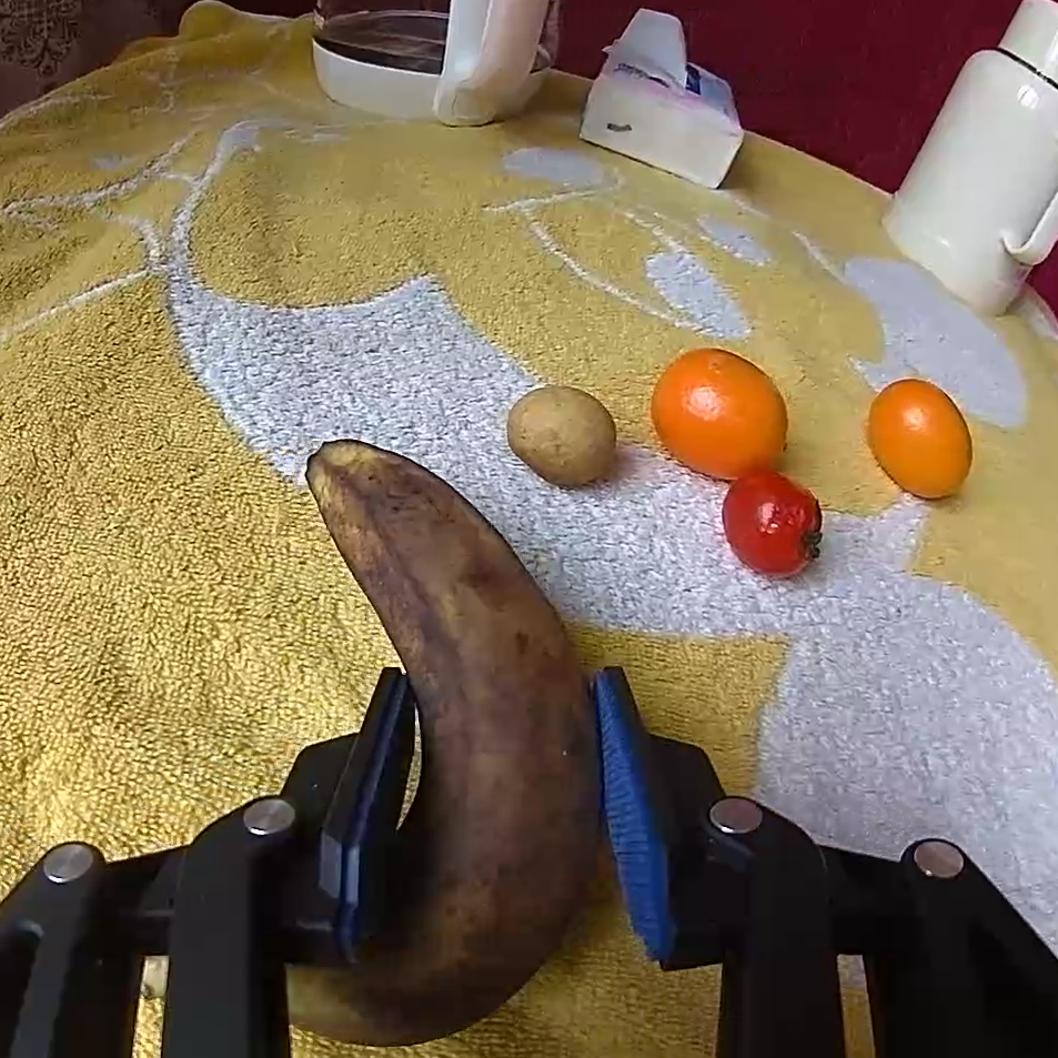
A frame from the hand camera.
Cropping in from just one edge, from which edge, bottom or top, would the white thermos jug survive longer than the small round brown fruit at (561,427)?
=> bottom
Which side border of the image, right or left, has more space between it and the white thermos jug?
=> left
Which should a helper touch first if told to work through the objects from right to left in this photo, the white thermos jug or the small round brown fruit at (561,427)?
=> the white thermos jug
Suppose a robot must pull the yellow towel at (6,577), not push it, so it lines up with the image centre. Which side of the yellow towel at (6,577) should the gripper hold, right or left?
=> right
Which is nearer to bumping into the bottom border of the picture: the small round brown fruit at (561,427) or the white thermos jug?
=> the small round brown fruit
